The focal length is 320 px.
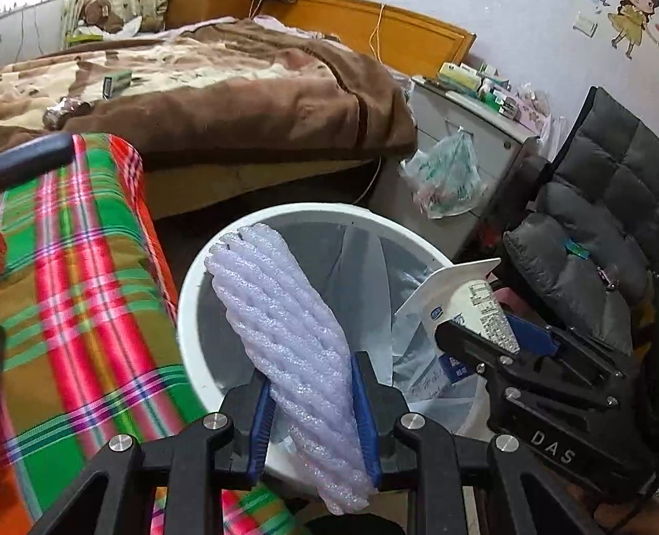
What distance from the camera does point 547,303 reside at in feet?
1.56

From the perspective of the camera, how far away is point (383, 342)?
338mm

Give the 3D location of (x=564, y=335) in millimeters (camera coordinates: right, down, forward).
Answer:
(147, 40, 155)

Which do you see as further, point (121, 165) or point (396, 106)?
point (396, 106)

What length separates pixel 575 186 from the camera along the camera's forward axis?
0.62m

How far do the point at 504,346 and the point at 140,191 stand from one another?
1.628 ft

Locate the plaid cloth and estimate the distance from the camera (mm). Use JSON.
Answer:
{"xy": [77, 278], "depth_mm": 167}

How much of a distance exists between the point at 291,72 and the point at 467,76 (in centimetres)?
57.4

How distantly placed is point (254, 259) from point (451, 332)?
10.7cm

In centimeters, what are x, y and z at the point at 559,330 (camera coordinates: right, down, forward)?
(14.7, 3.8, 16.1)

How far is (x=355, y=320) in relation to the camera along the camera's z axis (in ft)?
1.11

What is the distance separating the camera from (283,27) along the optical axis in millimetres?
1326

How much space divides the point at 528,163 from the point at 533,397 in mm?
609

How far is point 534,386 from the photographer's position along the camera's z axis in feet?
0.35

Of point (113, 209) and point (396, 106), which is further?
point (396, 106)

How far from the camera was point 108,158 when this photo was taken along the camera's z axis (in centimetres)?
28.4

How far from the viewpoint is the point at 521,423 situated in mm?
91

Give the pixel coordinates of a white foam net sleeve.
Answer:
[288, 329]

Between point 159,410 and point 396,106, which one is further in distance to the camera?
point 396,106
